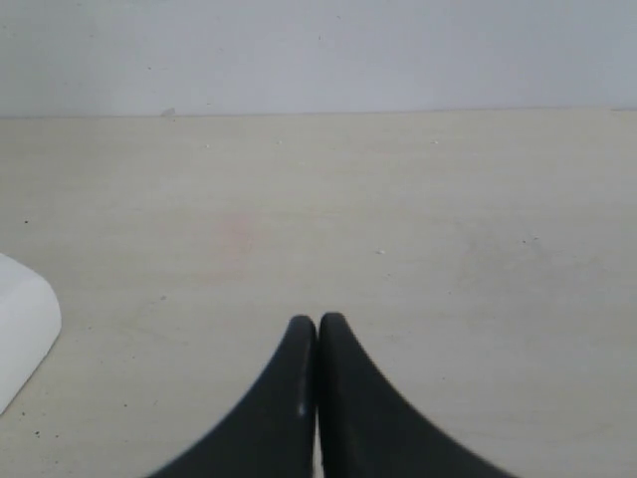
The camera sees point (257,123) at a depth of 65.5 cm.
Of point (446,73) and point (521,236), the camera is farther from point (446,73).
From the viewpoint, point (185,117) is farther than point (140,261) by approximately 25.6 cm.
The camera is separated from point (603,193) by 48.9 cm.
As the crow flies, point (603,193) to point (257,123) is 41.2 cm.
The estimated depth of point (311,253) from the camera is 42.7 cm.
